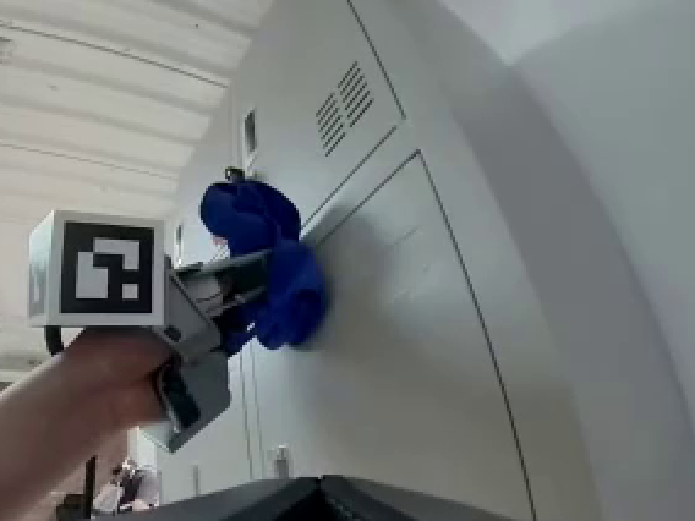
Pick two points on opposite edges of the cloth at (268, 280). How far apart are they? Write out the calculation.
Real size ≈ 13.4 cm
Opposite edges: (250, 182), (281, 346)
Apparent size = √((281 - 250)² + (346 - 182)²) = 167 px
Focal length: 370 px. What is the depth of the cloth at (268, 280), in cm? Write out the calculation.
Depth = focal length × real size / apparent size = 370 × 13.4 / 167 = 29.7 cm
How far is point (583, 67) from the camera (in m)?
0.48
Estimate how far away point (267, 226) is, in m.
0.28
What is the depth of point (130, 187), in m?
2.14
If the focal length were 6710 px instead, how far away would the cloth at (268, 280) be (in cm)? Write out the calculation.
Depth = focal length × real size / apparent size = 6710 × 13.4 / 167 = 538.4 cm
